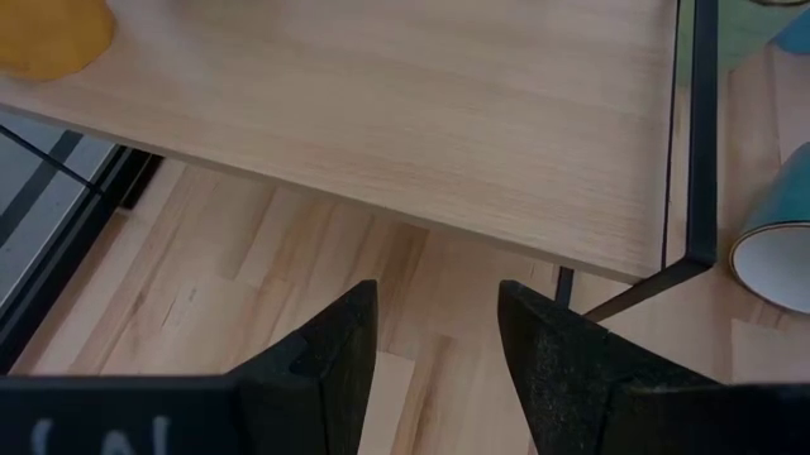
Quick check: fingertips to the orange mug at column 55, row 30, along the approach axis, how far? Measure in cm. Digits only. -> 14.4
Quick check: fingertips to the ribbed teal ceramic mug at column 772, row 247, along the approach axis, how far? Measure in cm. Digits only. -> 18.4
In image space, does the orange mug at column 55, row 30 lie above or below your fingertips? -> Above.
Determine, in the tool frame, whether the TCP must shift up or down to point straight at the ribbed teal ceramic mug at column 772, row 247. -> down
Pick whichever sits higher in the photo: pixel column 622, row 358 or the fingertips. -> The fingertips.
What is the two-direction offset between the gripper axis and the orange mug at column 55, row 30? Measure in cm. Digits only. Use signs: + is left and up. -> 20.0, 8.2
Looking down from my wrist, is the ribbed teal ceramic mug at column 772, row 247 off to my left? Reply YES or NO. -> NO.
